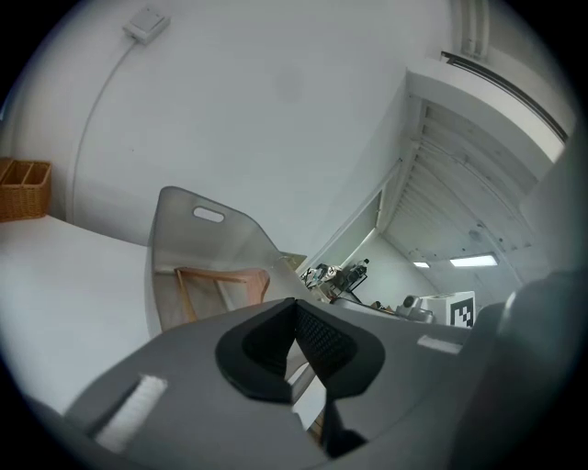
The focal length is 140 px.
[INFO] measured depth of the surface at <185, 163>: 33.3 centimetres.
[INFO] estimated 3D distance, the container near <207, 240> to the surface at <237, 184>: 25.9 centimetres.
[INFO] extra camera distance the container near <207, 240> compared to the surface at <174, 234>: 7.8 centimetres.
[INFO] nearer the camera, the surface at <397, 259> or the surface at <313, 319>: The surface at <313, 319>.
